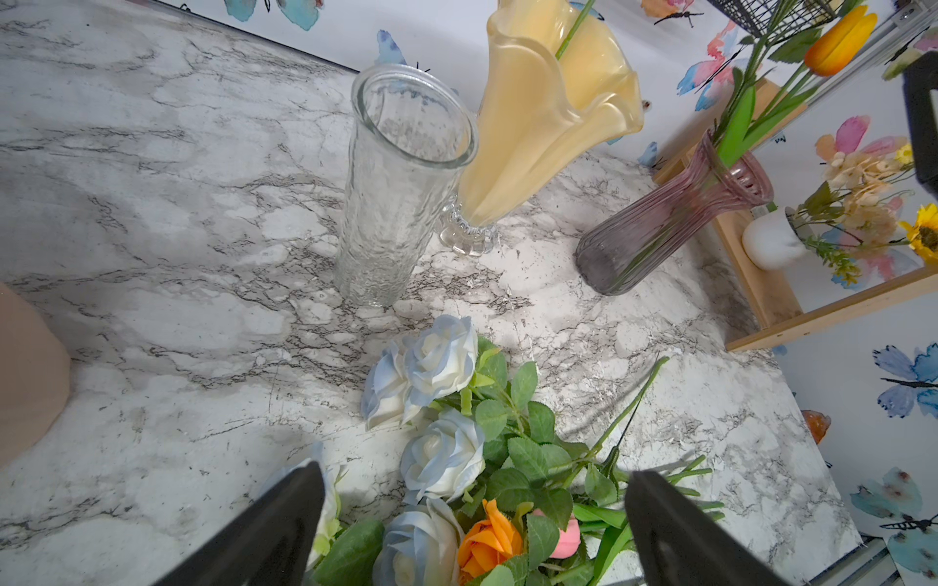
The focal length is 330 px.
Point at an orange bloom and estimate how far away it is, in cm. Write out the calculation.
Position in the image: (828, 55)
Endpoints: (831, 29), (855, 55)
Size in pixels = √((855 − 831)² + (55 − 29)²) = 35 px
True size ≈ 2.8 cm
Distance = focal length × true size / size in pixels = 330 × 2.8 / 35 = 26.4 cm
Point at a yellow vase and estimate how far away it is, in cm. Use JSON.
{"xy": [555, 106], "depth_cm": 22.3}
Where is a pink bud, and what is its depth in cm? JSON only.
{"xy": [568, 544], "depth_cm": 24.7}
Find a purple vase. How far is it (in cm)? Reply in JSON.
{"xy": [620, 251], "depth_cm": 42.2}
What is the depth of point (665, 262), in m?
0.598
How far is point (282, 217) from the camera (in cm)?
34.1
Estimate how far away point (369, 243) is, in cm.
24.9
